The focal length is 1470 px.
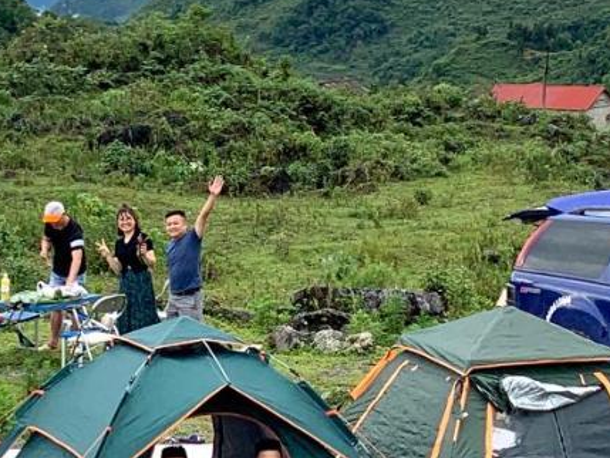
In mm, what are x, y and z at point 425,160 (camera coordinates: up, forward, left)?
(1729, 36541, -3030)

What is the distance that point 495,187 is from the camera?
33.4m

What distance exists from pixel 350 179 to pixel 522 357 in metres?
24.3

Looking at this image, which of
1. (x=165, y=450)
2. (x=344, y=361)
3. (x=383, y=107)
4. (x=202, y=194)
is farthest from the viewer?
(x=383, y=107)

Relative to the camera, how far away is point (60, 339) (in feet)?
49.4

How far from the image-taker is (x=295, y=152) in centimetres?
3492

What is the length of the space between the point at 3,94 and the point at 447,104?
1550cm

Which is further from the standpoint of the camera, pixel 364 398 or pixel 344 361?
pixel 344 361

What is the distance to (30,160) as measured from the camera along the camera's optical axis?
31.9m

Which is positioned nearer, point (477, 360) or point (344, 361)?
point (477, 360)

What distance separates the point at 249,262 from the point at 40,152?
1218 centimetres

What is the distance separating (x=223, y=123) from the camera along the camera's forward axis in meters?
36.0

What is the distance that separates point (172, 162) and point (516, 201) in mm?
7705

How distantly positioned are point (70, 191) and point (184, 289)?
601 inches

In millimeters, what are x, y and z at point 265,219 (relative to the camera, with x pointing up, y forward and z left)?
(173, 26661, 715)

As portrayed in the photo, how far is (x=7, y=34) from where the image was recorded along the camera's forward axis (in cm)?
5667

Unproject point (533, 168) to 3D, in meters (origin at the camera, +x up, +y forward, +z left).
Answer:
(1.49, 35.85, -5.65)

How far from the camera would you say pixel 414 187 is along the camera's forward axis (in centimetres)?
3325

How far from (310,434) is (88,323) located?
597 cm

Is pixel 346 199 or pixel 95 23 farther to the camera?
pixel 95 23

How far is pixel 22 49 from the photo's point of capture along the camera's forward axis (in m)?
45.0

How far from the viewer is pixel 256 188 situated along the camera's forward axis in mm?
32335

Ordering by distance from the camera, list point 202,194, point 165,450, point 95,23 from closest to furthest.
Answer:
point 165,450 → point 202,194 → point 95,23
